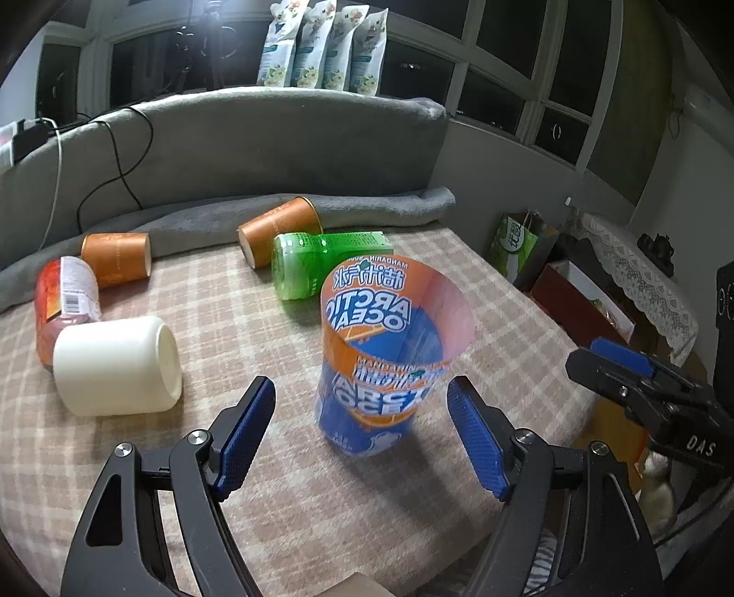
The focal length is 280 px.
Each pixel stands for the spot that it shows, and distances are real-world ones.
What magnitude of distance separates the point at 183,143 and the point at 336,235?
0.242 meters

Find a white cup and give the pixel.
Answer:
[119, 367]

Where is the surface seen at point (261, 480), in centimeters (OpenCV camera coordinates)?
(-6.8, 11.9, 15.6)

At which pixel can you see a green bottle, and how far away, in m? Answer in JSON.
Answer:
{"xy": [321, 266], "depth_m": 0.259}

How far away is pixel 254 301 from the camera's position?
0.918 ft

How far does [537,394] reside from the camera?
24.1 cm

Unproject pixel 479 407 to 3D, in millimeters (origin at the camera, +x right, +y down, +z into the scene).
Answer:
(43, 37, 91)

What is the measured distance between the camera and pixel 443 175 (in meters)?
0.492

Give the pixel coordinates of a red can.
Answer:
[64, 303]

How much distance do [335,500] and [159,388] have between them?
139 mm

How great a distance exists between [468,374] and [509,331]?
100 mm

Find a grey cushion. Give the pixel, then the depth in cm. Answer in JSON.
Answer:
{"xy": [275, 152], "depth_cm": 33.5}

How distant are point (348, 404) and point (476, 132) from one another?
1.817ft

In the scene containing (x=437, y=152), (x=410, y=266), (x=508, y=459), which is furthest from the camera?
(x=437, y=152)

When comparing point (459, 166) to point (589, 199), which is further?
point (589, 199)

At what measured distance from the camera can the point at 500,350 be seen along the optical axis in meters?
0.280

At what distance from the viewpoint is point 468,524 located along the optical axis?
0.148 meters

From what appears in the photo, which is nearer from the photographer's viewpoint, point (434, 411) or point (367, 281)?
point (367, 281)

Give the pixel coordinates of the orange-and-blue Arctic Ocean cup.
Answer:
(389, 363)

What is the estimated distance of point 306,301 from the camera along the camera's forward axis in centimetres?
29.2

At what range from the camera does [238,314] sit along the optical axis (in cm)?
26.4

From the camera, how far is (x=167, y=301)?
25.6 cm
